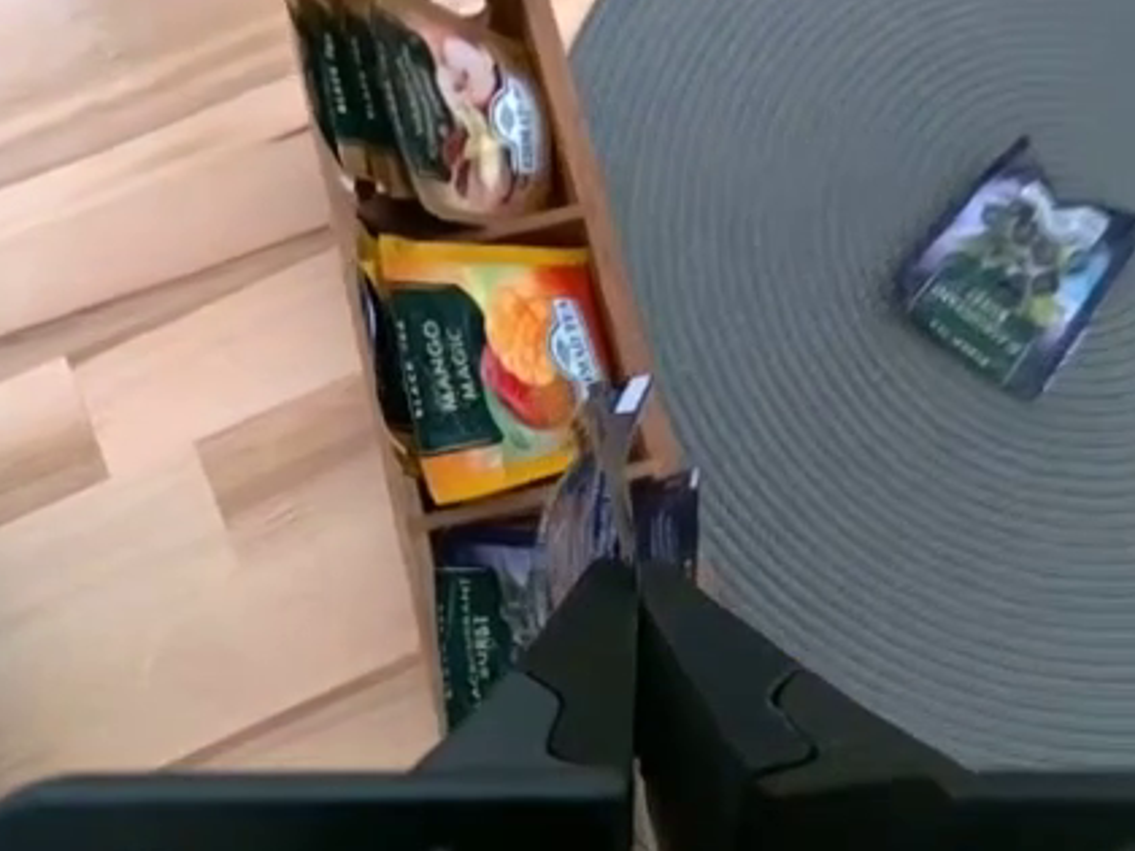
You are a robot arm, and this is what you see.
Prompt: the dark blue tea sachet how wide
Report lengths in cm.
Response: roughly 5.7 cm

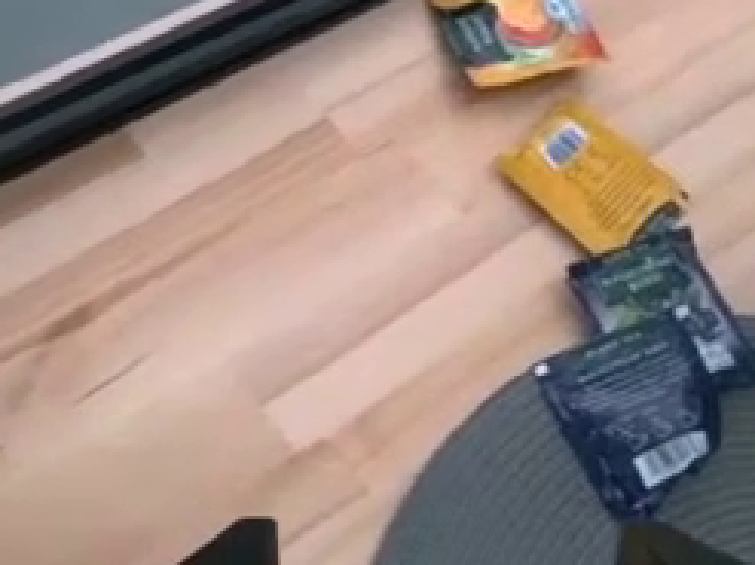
Prompt: the dark sachet at (631, 386) how wide
Report lengths in cm.
Response: roughly 6.1 cm

